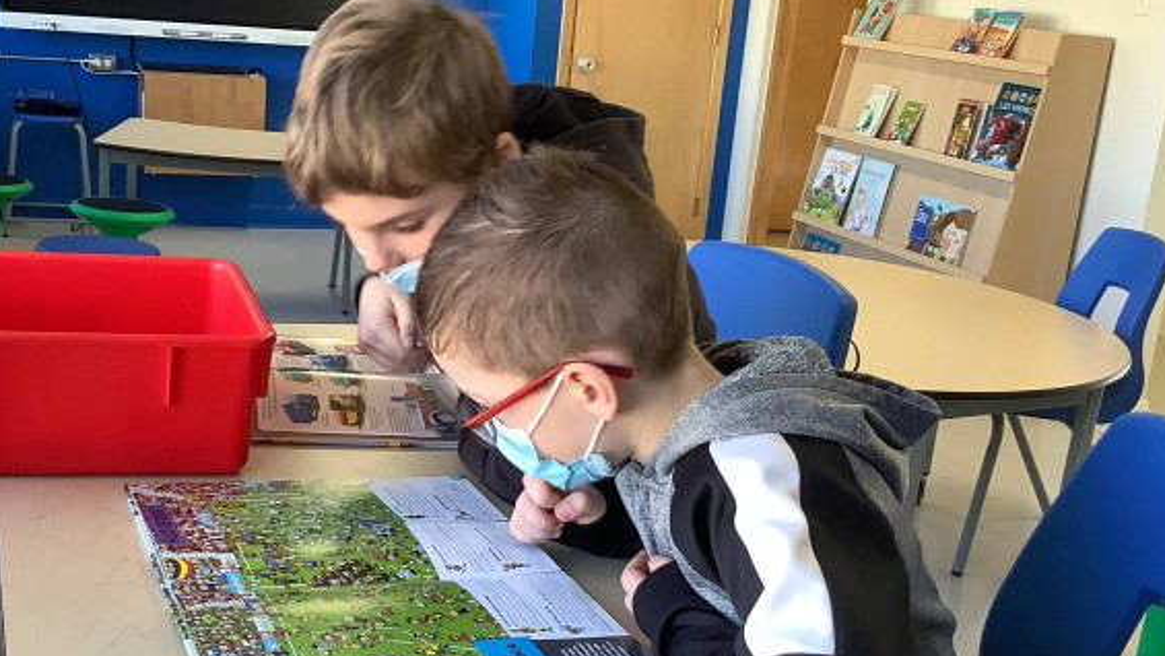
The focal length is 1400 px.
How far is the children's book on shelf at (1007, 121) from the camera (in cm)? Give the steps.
Opposite edges: (1020, 83), (992, 166)
Real size ≈ 29.0 cm
Size in the image = √((1020 − 992)² + (166 − 83)²) = 88 px
Distance = focal length × real size ÷ size in the image = 1400 × 29.0 ÷ 88 = 461.4 cm
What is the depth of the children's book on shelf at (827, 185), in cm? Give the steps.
Opposite edges: (843, 150), (817, 218)
Real size ≈ 28.5 cm
Size in the image = √((843 − 817)² + (218 − 150)²) = 73 px
Distance = focal length × real size ÷ size in the image = 1400 × 28.5 ÷ 73 = 546.6 cm
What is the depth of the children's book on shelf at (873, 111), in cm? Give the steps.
Opposite edges: (888, 85), (861, 135)
Real size ≈ 21.5 cm
Size in the image = √((888 − 861)² + (135 − 85)²) = 57 px
Distance = focal length × real size ÷ size in the image = 1400 × 21.5 ÷ 57 = 528.1 cm
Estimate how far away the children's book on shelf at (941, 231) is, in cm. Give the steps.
Opposite edges: (948, 200), (930, 258)
Real size ≈ 21.2 cm
Size in the image = √((948 − 930)² + (258 − 200)²) = 61 px
Distance = focal length × real size ÷ size in the image = 1400 × 21.2 ÷ 61 = 486.6 cm
